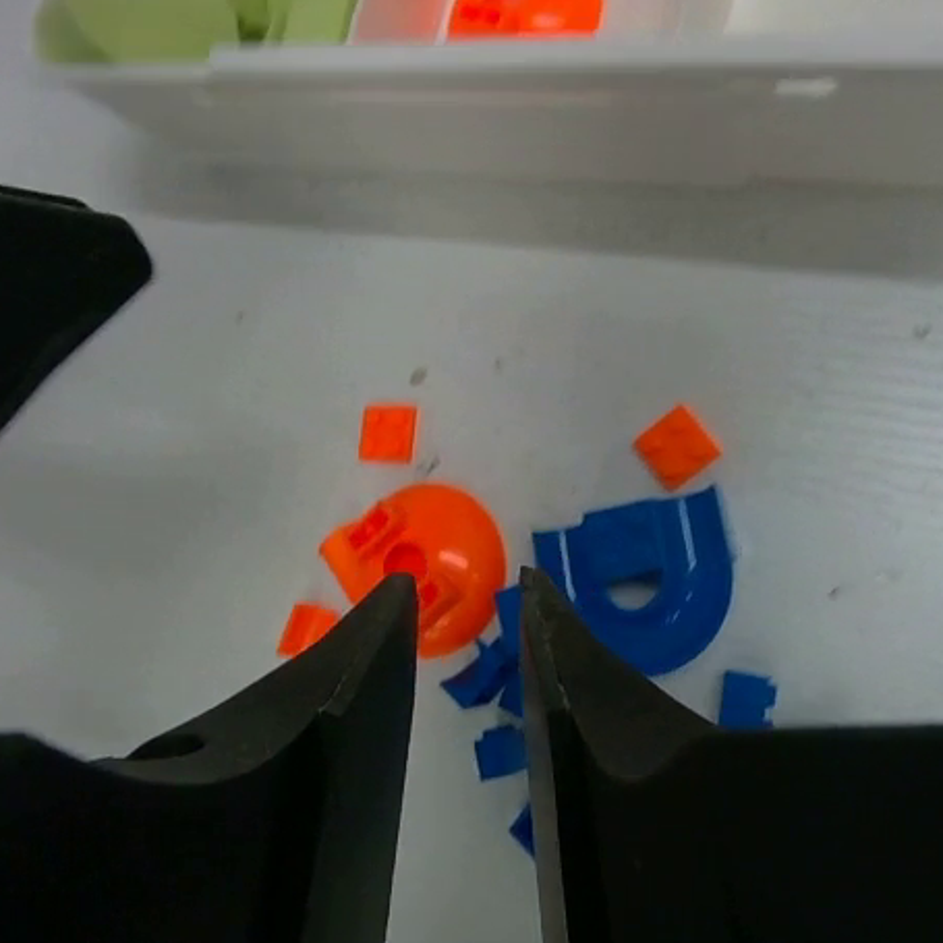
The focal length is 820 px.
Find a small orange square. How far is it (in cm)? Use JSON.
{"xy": [678, 446], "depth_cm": 20.2}
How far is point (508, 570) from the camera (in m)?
0.215
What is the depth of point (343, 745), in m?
0.083
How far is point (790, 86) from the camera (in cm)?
15.3
